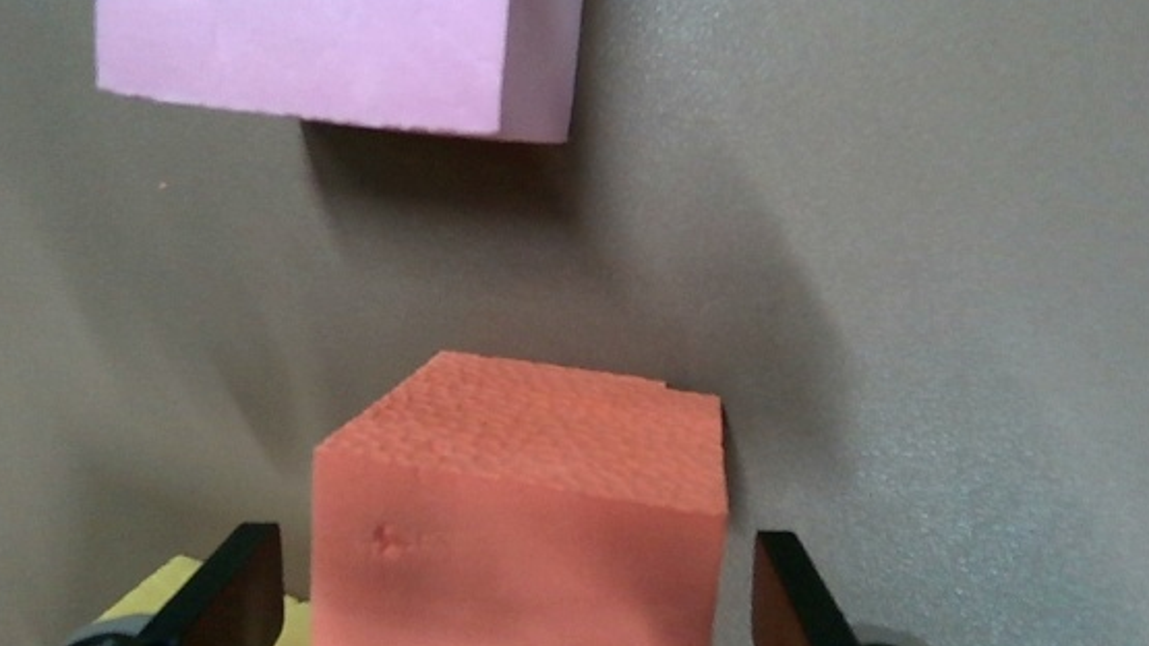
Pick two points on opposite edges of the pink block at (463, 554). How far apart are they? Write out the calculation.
Real size ≈ 5.8 cm
Endpoints: (313, 554), (719, 554)
Size in pixels = 719 - 313 = 406 px
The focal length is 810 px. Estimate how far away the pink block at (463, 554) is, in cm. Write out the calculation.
Distance from the camera = focal length × real size / size in pixels = 810 × 5.8 / 406 = 11.6 cm
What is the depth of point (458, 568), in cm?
11.3
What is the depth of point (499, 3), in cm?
10.2
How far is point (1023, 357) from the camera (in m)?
0.154
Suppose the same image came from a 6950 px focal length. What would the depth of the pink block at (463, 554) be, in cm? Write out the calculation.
Distance from the camera = focal length × real size / size in pixels = 6950 × 5.8 / 406 = 99.3 cm
